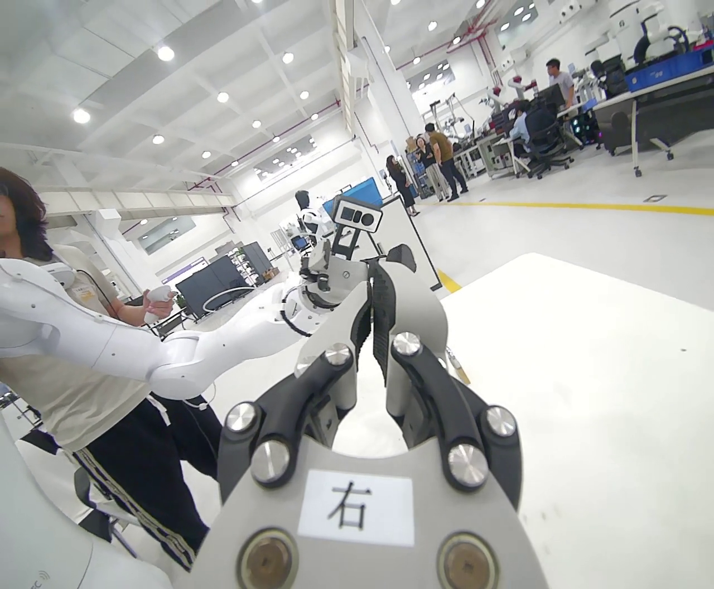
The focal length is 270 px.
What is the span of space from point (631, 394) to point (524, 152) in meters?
5.31

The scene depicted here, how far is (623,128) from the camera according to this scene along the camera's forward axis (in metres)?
2.57

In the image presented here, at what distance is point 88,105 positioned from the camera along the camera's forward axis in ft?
9.90

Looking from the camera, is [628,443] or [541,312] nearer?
[628,443]

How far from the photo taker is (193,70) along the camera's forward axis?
11.421 feet

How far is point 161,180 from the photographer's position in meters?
5.47

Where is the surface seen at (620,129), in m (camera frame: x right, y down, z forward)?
(2.934, -1.648, 2.626)

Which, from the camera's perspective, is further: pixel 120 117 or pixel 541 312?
pixel 120 117

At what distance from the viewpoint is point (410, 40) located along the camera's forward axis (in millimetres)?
5299

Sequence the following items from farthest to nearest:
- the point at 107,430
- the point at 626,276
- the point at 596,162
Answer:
the point at 596,162
the point at 626,276
the point at 107,430

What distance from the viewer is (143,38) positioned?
2.63 m

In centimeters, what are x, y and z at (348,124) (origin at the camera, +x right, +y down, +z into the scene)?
(-9.8, -356.6, 597.0)

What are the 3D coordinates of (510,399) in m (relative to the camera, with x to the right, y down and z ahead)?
(0.217, 0.164, 0.354)

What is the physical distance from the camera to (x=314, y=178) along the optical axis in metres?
6.23

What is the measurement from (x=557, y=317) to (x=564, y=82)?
5337 mm

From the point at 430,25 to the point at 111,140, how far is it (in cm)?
621.3

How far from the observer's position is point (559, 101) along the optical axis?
3.67 m

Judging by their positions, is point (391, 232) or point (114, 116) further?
point (114, 116)

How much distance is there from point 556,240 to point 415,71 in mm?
5996

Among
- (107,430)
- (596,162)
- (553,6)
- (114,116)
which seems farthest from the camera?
(553,6)

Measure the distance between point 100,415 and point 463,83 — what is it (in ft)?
26.05

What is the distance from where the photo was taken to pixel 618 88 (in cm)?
266.9

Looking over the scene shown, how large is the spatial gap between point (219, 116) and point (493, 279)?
5.75 metres
